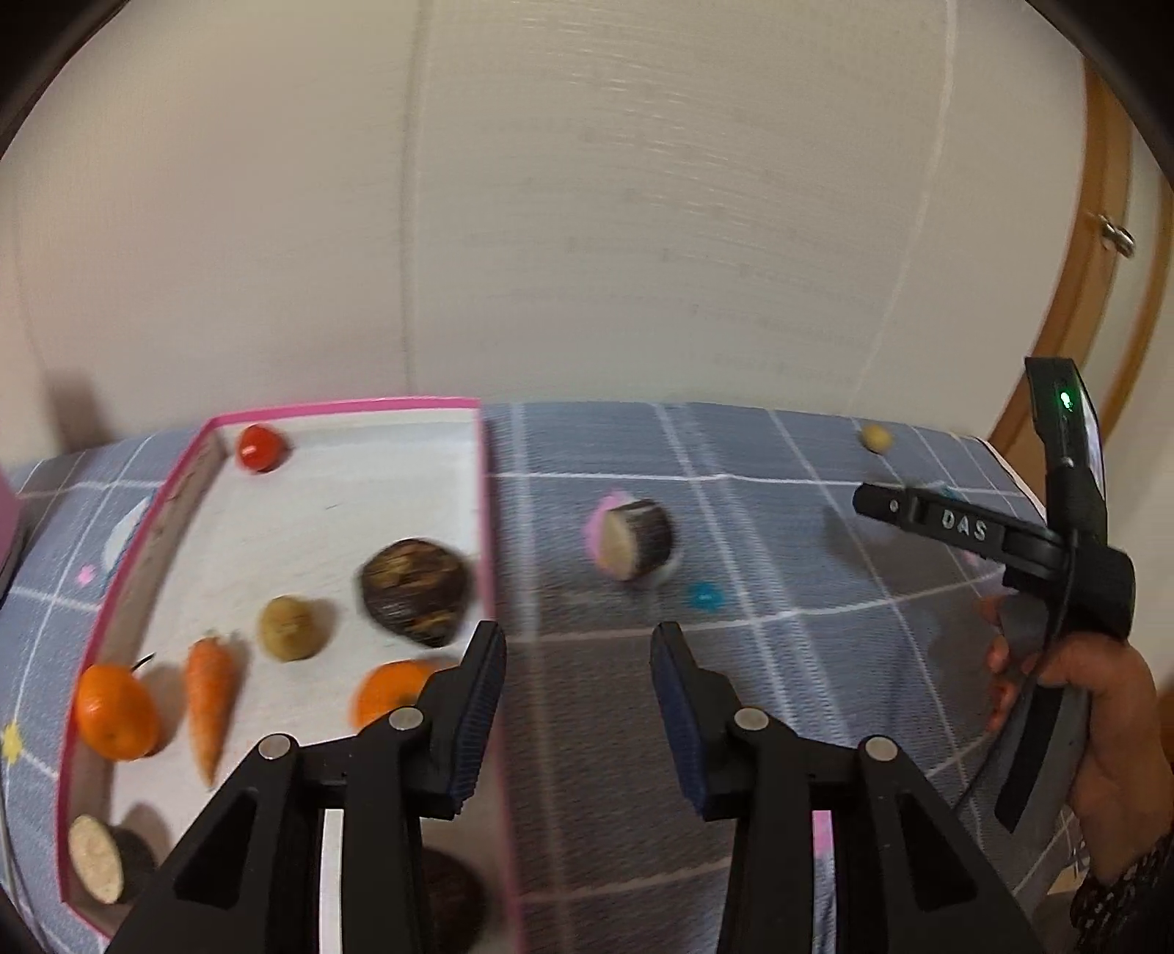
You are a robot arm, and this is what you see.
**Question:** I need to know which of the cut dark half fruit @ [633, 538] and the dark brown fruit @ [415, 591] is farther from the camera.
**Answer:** the cut dark half fruit

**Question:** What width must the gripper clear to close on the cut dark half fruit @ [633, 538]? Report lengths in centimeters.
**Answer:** approximately 3.4 cm

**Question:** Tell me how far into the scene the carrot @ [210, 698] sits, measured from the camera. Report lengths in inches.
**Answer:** approximately 4.7 in

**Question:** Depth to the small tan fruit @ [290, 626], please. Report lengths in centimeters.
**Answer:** approximately 14.2 cm

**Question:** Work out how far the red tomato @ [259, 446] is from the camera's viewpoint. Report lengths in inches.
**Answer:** approximately 8.5 in

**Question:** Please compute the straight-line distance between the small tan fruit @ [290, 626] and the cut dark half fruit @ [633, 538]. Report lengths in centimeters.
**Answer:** approximately 14.5 cm

